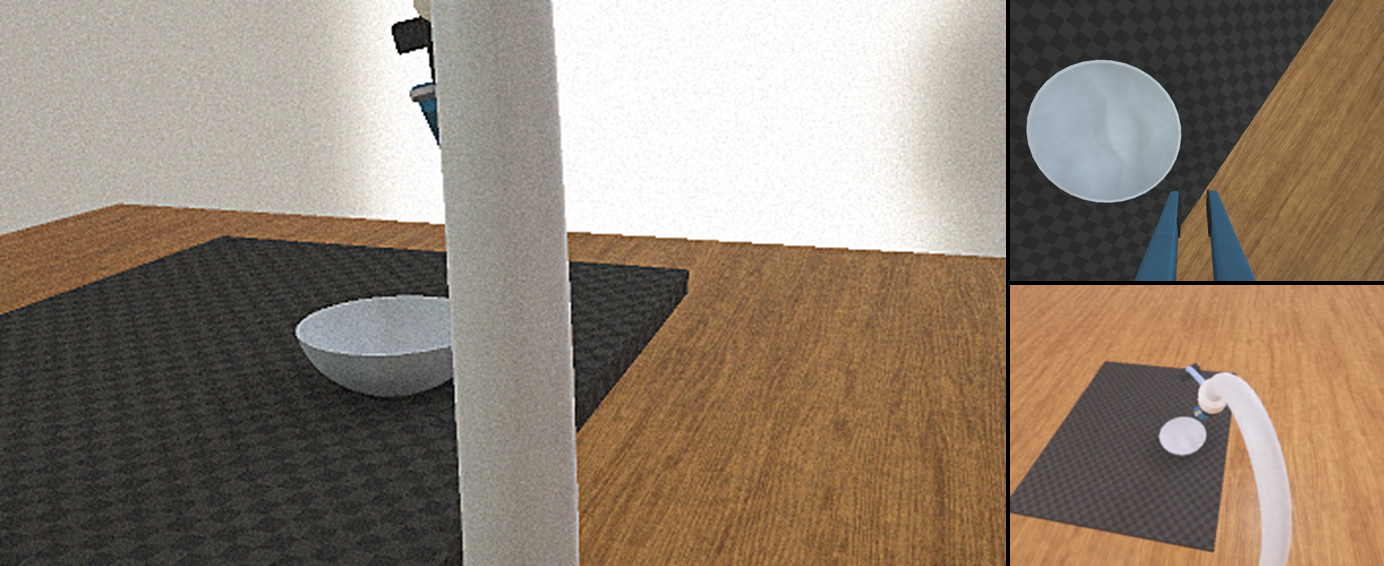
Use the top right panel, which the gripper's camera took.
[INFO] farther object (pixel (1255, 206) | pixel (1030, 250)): pixel (1255, 206)
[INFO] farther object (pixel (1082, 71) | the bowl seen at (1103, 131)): bowl seen at (1103, 131)
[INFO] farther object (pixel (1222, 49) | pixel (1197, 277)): pixel (1197, 277)
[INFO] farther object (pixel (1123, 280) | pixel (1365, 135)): pixel (1365, 135)
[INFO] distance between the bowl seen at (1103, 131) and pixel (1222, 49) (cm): 20.0
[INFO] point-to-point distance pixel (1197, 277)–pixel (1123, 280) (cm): 136.8
